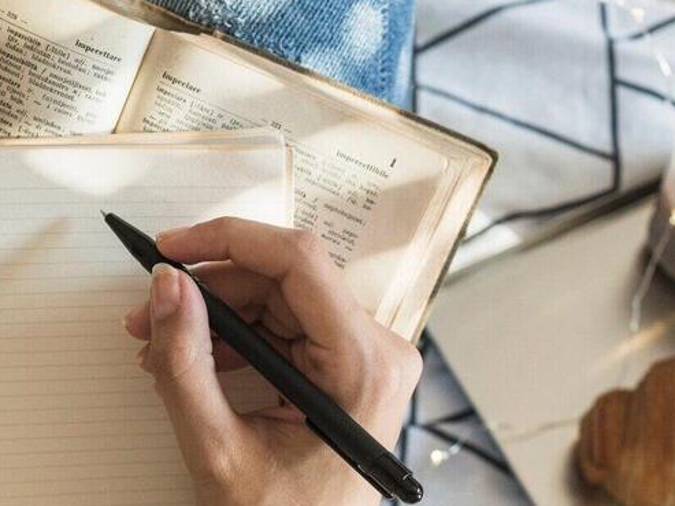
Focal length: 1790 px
Relative to the camera, the black ballpoint pen located at (x=286, y=382) sits at a depth of 64.6 cm.
The range from the camera to the blank lined page located at (x=44, y=368) is 69.1 cm.
The estimated depth of pixel (x=81, y=419) from the camera is 69.8 cm.
From where the picture was taken, pixel (x=441, y=439) is about 89.0 cm away.
Judging by eye, pixel (x=596, y=324) is 89.1 cm from the camera.
The estimated depth of pixel (x=264, y=486) from the camera is 65.8 cm.
